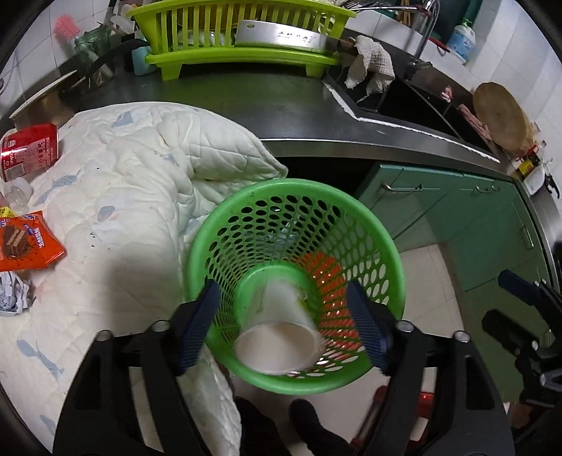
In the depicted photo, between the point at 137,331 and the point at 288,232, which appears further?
the point at 288,232

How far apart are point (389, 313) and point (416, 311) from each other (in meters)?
1.155

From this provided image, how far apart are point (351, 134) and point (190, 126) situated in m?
0.223

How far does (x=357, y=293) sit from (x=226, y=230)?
0.704 feet

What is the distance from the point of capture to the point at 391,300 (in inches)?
9.75

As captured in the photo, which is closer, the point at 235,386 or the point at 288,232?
the point at 288,232

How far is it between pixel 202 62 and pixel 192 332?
0.440 meters

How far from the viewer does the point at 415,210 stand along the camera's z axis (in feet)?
1.808

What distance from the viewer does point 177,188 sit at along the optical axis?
21.0 cm

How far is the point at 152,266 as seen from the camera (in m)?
0.148

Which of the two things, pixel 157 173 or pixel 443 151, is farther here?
pixel 443 151

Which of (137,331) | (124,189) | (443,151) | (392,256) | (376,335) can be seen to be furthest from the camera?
(443,151)

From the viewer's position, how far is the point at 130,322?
12.0 cm

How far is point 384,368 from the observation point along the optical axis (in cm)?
6.4

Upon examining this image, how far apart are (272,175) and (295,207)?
6.2 centimetres

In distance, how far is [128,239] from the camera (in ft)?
0.490

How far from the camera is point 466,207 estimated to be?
649 millimetres

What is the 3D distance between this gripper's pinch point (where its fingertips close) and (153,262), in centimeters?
10.6

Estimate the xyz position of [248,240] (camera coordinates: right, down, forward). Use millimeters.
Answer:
(-58, 23, 361)

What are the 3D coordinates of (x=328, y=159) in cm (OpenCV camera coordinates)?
(7.0, -10.4, 31.8)

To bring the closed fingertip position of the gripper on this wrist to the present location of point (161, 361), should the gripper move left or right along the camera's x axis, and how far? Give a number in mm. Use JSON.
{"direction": "left", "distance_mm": 41}

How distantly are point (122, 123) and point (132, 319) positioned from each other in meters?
0.262

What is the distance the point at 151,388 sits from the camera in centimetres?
4.2

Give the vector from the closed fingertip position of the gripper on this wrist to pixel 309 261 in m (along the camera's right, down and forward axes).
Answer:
(0.055, 0.037, 0.315)

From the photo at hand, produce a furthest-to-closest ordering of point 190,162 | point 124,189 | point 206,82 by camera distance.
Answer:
1. point 206,82
2. point 190,162
3. point 124,189

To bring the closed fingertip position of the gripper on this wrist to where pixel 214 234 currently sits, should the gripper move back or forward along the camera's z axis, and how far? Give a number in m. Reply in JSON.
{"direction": "forward", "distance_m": 0.122}

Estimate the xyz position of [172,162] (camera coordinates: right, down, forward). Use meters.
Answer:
(-0.118, -0.069, 0.203)
